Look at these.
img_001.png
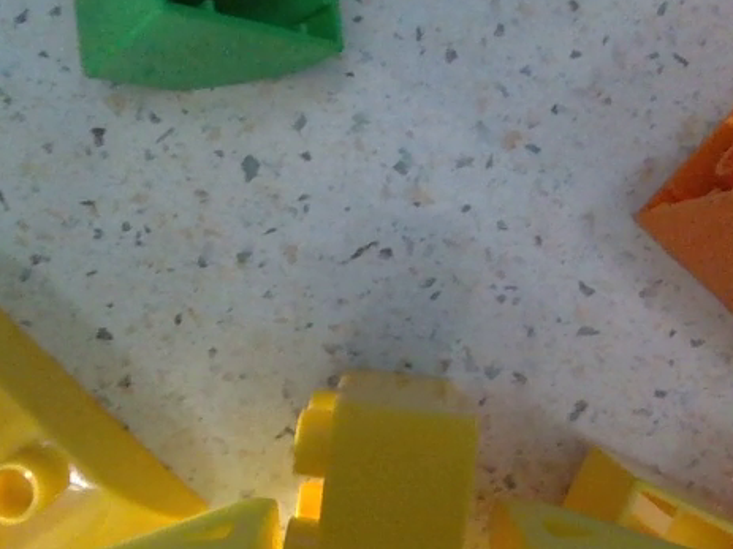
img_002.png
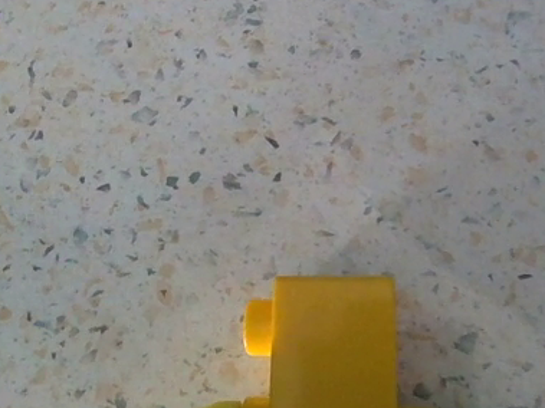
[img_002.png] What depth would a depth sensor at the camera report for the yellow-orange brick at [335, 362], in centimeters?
8.3 cm.

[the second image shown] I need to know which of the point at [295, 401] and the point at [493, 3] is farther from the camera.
The point at [493, 3].

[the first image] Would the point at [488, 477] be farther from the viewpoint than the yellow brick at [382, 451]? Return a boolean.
True

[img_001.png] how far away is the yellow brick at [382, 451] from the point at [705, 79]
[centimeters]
8.9 cm.

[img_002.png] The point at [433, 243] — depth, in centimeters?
10.1 cm.

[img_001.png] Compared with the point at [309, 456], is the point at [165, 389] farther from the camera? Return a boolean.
True

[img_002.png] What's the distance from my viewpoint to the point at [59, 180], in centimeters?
12.1 cm.

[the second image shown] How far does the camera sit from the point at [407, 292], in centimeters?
10.0 cm.

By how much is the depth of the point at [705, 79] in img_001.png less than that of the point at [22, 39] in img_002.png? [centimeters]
2.5 cm.

